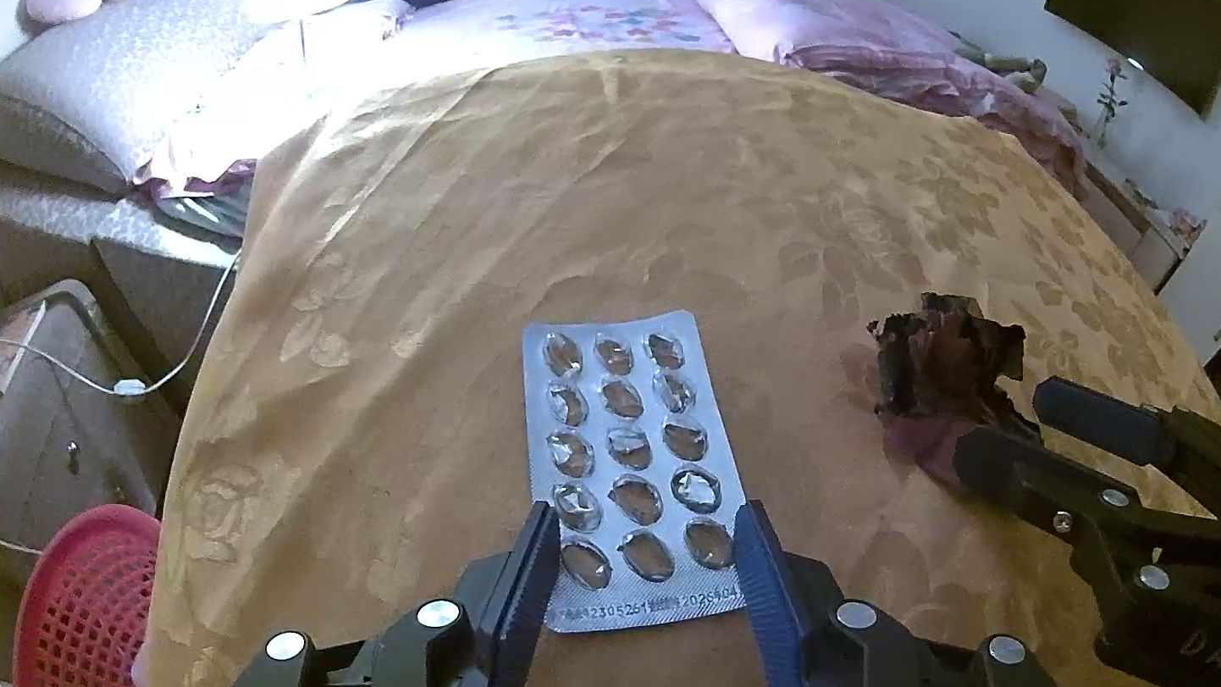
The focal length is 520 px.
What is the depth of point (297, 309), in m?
0.16
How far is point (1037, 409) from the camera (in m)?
0.14
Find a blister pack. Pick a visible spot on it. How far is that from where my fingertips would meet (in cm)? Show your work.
Where the fingertips would meet: at (642, 527), depth: about 13.1 cm
Blister pack: at (632, 455), depth: about 14.3 cm
Forward = object depth - fingertip depth = 14.3 - 13.1 = 1.2 cm
Right of the fingertips: about -0.3 cm
Down from the fingertips: about -1.7 cm
Straight-line distance = sqrt(forward^2 + right^2 + down^2) = sqrt(1.2^2 + (-0.3)^2 + (-1.7)^2) = 2.1 cm
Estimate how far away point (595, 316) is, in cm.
17.4
